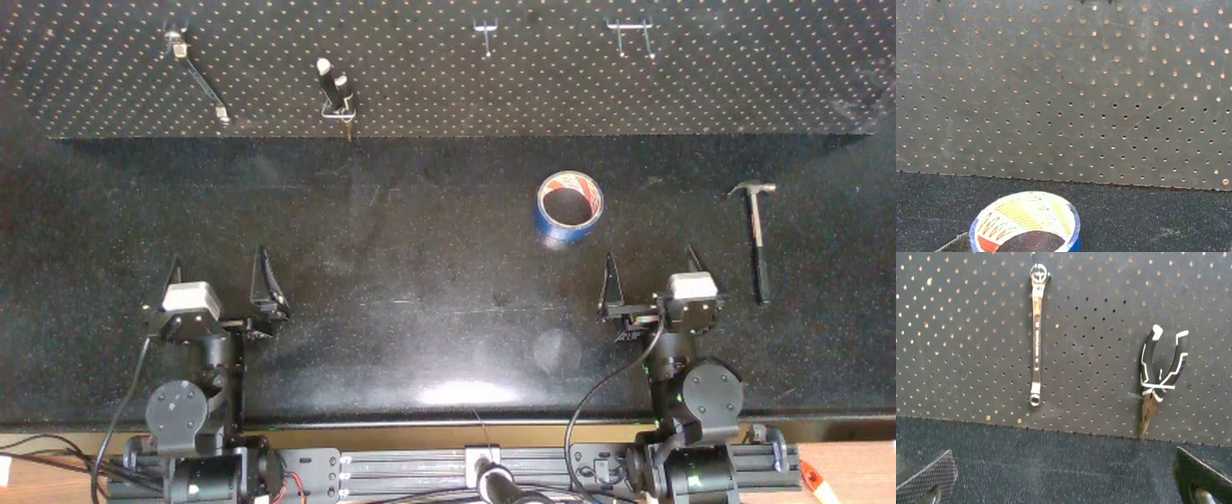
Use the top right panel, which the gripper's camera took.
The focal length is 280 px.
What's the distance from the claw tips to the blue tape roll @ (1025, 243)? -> 21.1 cm
